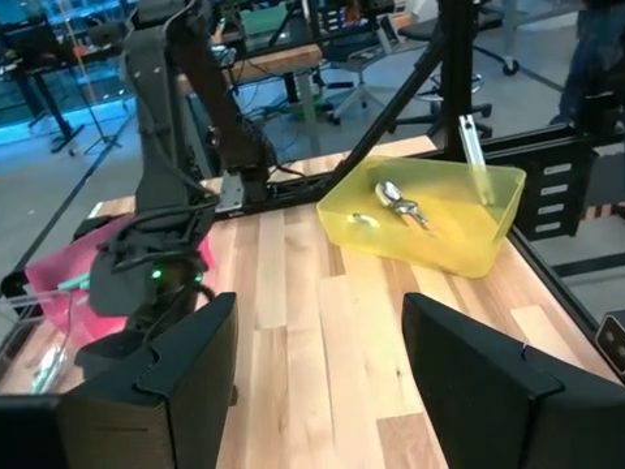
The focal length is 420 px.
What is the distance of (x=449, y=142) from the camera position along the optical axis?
0.737 metres

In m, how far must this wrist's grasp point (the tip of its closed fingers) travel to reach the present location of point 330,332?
0.423

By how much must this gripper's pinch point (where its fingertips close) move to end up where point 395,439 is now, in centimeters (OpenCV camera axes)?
(7.5, 17.3, 29.0)

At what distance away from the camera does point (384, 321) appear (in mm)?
522

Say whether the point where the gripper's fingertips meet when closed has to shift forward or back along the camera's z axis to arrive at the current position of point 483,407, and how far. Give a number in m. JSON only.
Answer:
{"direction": "back", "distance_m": 0.036}

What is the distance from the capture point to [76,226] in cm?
265.5

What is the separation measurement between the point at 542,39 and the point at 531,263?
4.225m

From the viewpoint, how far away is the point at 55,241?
8.281ft

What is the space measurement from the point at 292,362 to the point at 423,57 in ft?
1.646

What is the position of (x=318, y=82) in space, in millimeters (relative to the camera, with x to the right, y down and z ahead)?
(38, -1214, 3396)

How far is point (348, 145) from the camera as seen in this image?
281.9cm

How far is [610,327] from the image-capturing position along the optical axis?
16.42 inches

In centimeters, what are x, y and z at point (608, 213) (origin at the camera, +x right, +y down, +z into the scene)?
(129.8, -9.4, 194.4)

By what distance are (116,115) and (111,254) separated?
4631 millimetres

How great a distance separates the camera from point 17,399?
0.111ft

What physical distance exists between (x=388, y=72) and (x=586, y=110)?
292.1cm

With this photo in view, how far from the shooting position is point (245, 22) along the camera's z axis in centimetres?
218.7

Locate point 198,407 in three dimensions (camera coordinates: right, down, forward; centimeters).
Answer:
(-2.0, 3.0, 7.3)

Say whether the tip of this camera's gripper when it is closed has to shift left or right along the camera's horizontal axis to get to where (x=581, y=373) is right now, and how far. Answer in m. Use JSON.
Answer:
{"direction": "right", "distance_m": 0.040}

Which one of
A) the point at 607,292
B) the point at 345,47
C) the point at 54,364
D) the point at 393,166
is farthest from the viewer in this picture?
the point at 345,47

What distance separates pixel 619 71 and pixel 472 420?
0.776 m

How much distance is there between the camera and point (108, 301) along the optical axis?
348 mm

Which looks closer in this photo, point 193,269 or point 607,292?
point 193,269

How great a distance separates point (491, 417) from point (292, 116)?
3178 mm

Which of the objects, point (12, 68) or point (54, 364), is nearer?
point (54, 364)

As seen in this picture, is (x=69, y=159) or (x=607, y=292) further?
(x=69, y=159)

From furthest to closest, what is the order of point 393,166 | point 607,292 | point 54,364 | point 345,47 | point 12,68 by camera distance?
point 12,68
point 345,47
point 607,292
point 393,166
point 54,364
